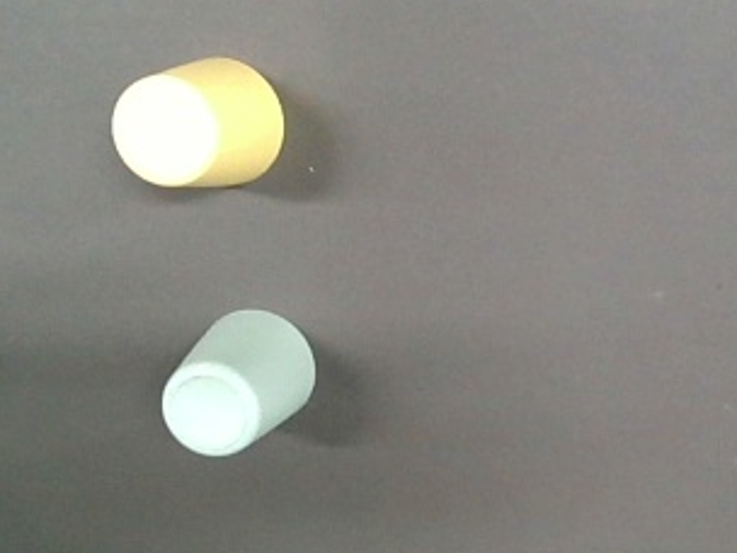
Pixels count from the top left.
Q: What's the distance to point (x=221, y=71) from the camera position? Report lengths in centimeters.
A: 55.6 centimeters
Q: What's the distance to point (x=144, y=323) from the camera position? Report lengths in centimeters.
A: 63.1 centimeters
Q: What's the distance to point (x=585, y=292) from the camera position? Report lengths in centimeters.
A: 57.0 centimeters
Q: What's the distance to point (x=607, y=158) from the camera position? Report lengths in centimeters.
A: 54.9 centimeters
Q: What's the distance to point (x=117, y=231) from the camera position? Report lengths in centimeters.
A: 62.0 centimeters
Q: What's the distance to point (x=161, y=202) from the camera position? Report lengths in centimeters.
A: 61.1 centimeters
